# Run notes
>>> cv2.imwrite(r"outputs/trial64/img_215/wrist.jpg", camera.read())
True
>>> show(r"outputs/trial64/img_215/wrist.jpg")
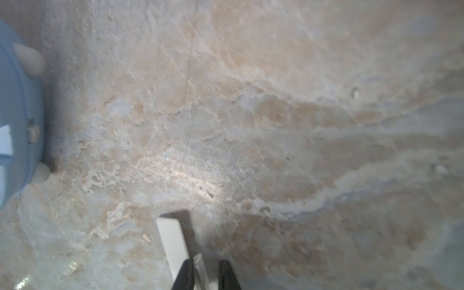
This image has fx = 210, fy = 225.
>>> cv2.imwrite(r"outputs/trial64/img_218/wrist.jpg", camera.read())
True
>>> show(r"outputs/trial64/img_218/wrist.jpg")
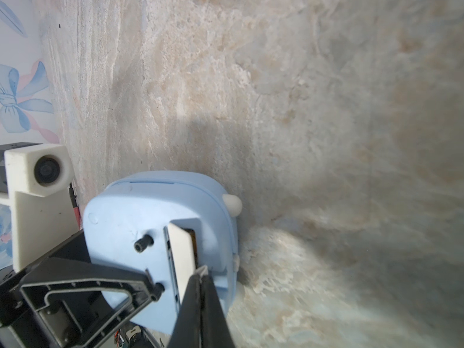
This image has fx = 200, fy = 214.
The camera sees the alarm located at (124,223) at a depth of 101 millimetres.
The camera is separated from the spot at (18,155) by 107 millimetres.
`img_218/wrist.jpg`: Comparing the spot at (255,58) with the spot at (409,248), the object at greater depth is the spot at (255,58).
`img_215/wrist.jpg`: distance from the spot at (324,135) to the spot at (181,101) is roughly 57 millimetres
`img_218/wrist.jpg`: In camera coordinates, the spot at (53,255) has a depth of 123 millimetres.
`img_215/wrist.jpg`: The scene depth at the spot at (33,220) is 127 millimetres.
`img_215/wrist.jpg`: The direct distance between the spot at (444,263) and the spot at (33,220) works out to 217 millimetres.
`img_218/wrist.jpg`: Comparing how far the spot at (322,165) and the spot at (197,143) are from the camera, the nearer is the spot at (322,165).
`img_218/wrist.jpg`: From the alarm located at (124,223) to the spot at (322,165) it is 102 millimetres.
